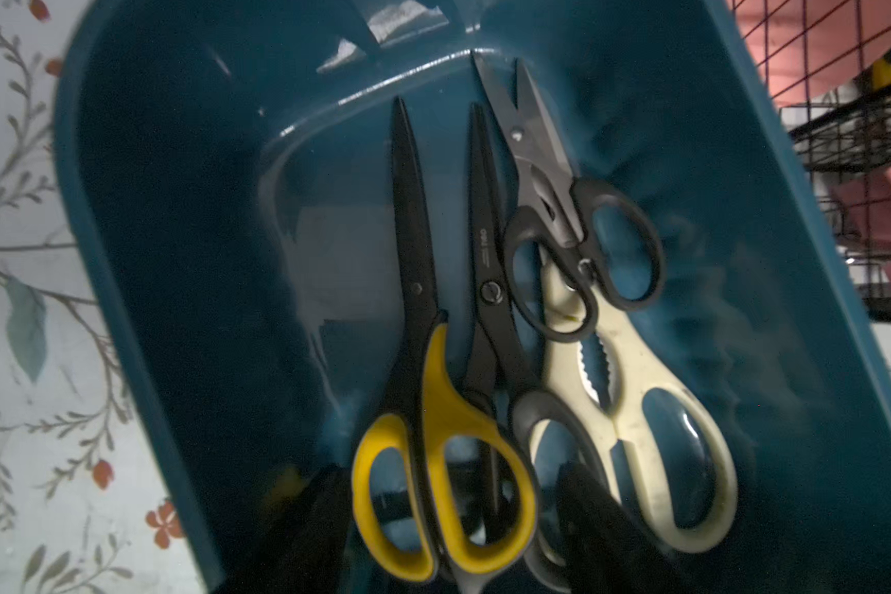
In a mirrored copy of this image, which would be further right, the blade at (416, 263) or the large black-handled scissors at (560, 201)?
The blade

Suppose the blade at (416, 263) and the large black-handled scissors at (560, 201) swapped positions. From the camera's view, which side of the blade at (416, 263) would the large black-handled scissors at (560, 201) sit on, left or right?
Left

